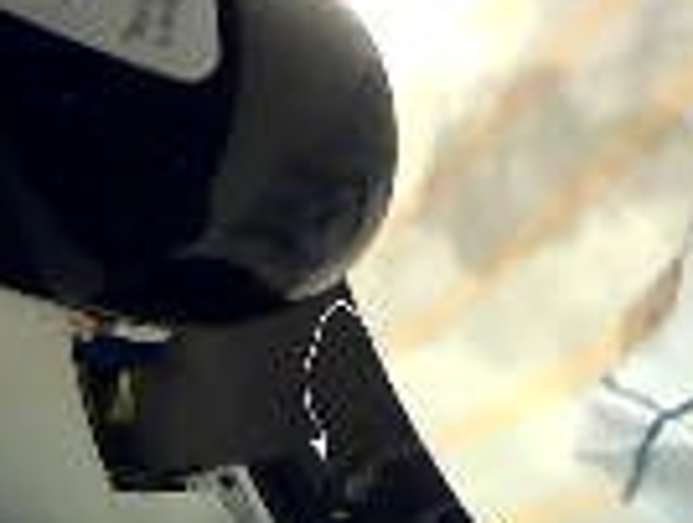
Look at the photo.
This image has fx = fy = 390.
**Find the distance between point [468, 33] and the camera. I need it in centimetres. No need to be exact.**
about 22 centimetres

**Find the distance between point [602, 126] and the camera. I need it in centimetres. No need to be exact.**
about 16 centimetres

**Find the distance between point [493, 59] and the camera. I need it in centimetres. No need to be exact.**
about 20 centimetres

**Find the distance between point [478, 168] and the camera. I need it in centimetres. No need to be exact.**
about 22 centimetres

